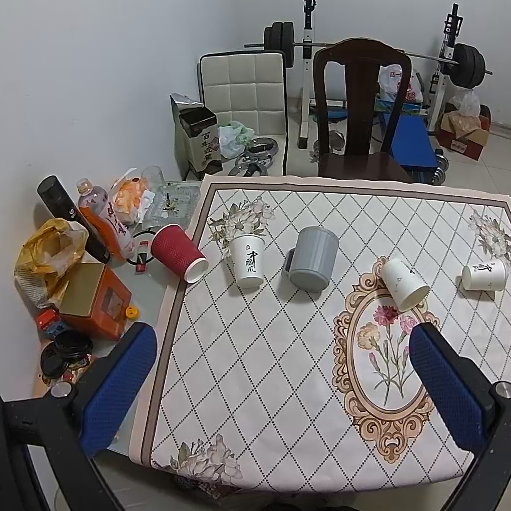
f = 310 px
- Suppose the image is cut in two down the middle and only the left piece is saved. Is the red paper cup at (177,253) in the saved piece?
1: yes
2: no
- 1
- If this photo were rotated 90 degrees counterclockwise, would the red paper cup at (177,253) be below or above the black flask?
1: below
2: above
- 2
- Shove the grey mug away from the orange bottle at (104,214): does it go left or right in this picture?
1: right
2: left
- 1
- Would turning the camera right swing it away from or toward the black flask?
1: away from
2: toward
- 1
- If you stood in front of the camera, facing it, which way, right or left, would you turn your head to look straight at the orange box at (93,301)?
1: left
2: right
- 2
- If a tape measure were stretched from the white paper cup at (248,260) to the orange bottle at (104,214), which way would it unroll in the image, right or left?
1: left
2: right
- 1
